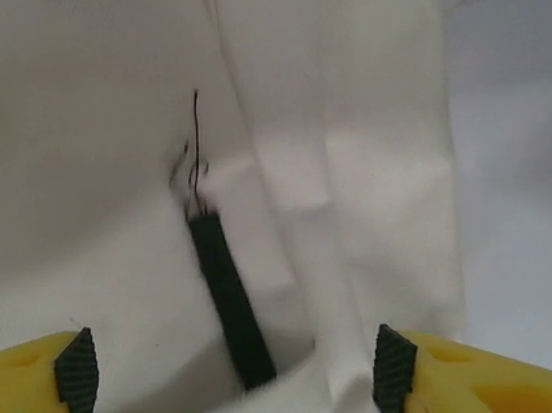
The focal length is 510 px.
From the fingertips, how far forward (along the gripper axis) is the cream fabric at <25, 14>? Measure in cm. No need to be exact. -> Something like 7 centimetres.
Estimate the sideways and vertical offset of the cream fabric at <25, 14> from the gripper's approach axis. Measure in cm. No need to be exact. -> The gripper should go 6 centimetres to the left and 5 centimetres up.
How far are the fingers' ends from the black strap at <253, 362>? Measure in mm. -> 57 millimetres, roughly.
